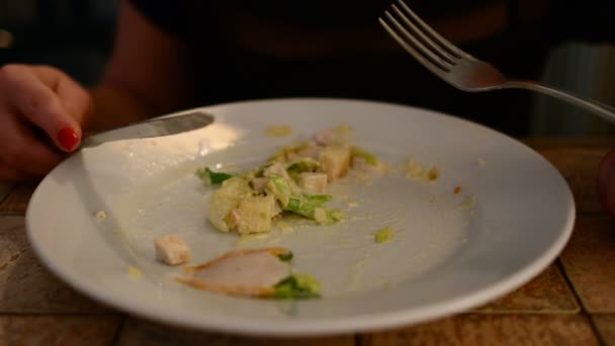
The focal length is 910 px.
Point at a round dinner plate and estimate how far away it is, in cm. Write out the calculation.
Position in the image: (354, 269)
Edges: (30, 225), (573, 212)
Size in the image = sqrt((573 - 30)**2 + (225 - 212)**2) = 543 px
Real size ~ 27.5 cm
Distance = focal length * real size / size in the image = 910 * 27.5 / 543 = 46.1 cm
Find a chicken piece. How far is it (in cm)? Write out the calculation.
Position in the image: (241, 272)
Edges: (178, 279), (289, 266)
Size in the image = sqrt((289 - 178)**2 + (279 - 266)**2) = 112 px
Real size ~ 5.1 cm
Distance = focal length * real size / size in the image = 910 * 5.1 / 112 = 41.4 cm
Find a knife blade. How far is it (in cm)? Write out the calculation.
Position in the image: (152, 128)
Edges: (81, 142), (213, 117)
Size in the image = sqrt((213 - 81)**2 + (142 - 117)**2) = 134 px
Real size ~ 7.7 cm
Distance = focal length * real size / size in the image = 910 * 7.7 / 134 = 52.3 cm
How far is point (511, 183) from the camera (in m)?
0.496
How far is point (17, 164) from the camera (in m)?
0.528
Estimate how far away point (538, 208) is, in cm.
45.8
